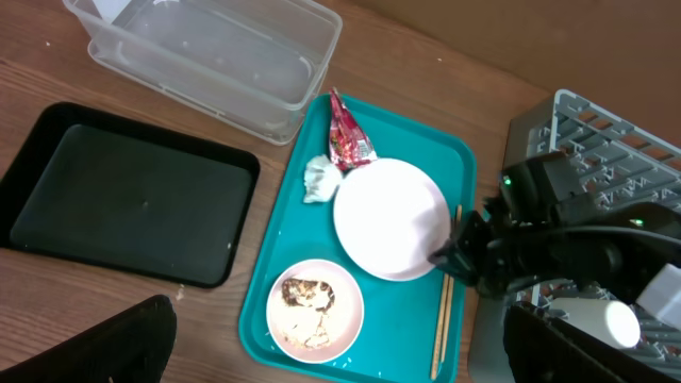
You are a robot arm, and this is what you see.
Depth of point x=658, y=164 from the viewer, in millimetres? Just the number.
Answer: 649
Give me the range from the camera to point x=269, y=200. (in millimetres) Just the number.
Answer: 496
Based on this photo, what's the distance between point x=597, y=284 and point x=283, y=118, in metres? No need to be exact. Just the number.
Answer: 0.40
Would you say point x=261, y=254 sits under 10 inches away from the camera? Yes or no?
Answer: No.
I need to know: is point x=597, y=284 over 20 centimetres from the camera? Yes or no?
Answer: Yes.
